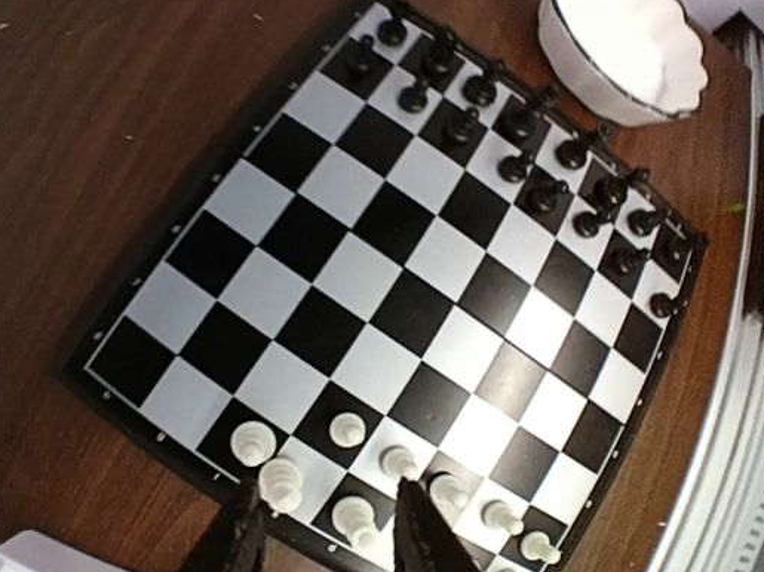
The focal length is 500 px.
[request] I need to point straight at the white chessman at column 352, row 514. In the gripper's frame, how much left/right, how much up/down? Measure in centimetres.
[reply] 1.0 cm right, 10.8 cm down.
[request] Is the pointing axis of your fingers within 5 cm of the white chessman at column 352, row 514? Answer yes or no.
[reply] No.
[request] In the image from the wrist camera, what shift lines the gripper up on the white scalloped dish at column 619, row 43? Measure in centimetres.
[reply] 21.2 cm right, 9.6 cm up.
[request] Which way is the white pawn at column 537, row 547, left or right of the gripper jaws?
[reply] Right.
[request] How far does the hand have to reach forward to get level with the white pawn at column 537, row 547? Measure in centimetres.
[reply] Around 6.3 cm.
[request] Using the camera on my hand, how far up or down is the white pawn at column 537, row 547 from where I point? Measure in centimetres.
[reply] 13.8 cm down.
